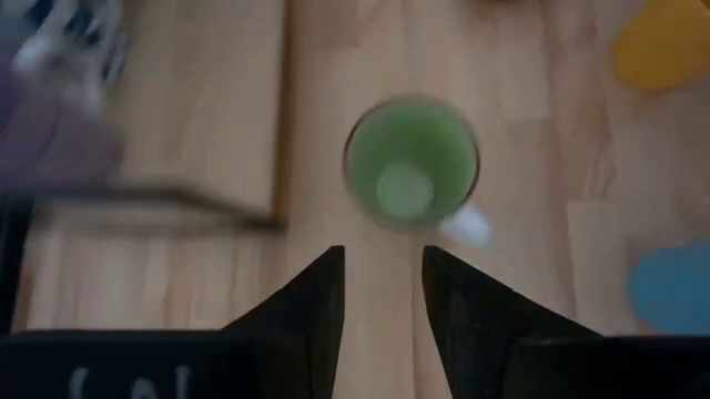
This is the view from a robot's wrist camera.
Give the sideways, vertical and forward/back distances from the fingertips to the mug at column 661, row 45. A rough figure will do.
You'd move 9 inches to the right, 3 inches up and 8 inches forward.
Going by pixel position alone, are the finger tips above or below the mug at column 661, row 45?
In the picture, the finger tips are below the mug at column 661, row 45.
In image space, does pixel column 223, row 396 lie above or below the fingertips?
In the photo, pixel column 223, row 396 is below the fingertips.
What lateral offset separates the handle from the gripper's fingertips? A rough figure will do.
Close to 3 inches to the right.
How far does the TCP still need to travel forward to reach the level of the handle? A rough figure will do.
Approx. 8 inches.
